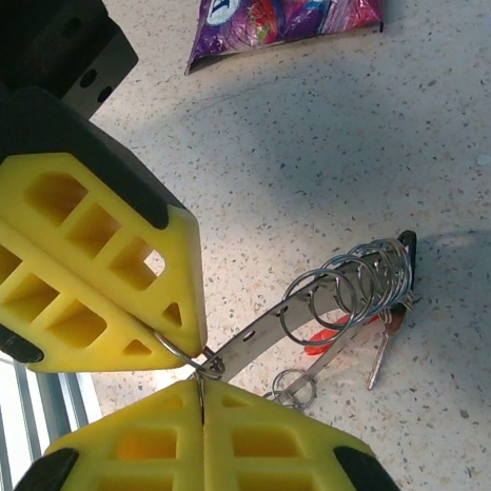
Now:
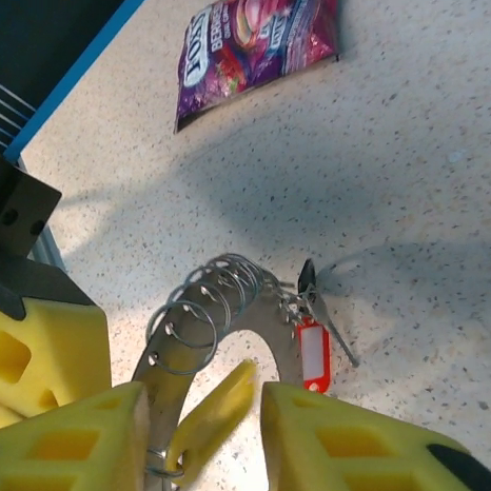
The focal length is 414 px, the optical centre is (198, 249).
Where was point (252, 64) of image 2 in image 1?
[287, 15]
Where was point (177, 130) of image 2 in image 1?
[189, 71]
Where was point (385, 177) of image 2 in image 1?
[407, 167]
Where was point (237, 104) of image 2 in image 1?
[260, 57]
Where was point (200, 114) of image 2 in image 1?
[218, 59]
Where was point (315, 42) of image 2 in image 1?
[362, 5]
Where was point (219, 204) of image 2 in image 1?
[223, 161]
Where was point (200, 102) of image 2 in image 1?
[222, 45]
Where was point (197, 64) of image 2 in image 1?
[226, 2]
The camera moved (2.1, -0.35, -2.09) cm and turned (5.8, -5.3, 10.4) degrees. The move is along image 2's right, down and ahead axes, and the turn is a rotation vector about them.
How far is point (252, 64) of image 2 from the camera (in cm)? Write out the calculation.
Same point in image 1: (287, 15)
Lens distortion: small
Without the rotation = (287, 15) rotated by (-5.8, 5.3, -10.4) degrees = (283, 49)
Shift in x = 283 - 252 = 31 px
Pixels from centre = 283 - 198 = 85 px
Depth = (focal length * move right - pixels from centre * move ahead) / shift = (414 * 2.1 - 85 * (-2.09)) / 31 = (869.4 - (-177.65)) / 31 = 1047.05 / 31 = 33.8 cm
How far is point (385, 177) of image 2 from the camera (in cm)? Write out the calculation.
Same point in image 1: (407, 167)
Lens distortion: small
Without the rotation = (407, 167) rotated by (-5.8, 5.3, -10.4) degrees = (437, 166)
Shift in x = 437 - 385 = 52 px
Pixels from centre = 437 - 198 = 239 px
Depth = (focal length * move right - pixels from centre * move ahead) / shift = (414 * 2.1 - 239 * (-2.09)) / 52 = (869.4 - (-499.51)) / 52 = 1368.91 / 52 = 26.3 cm
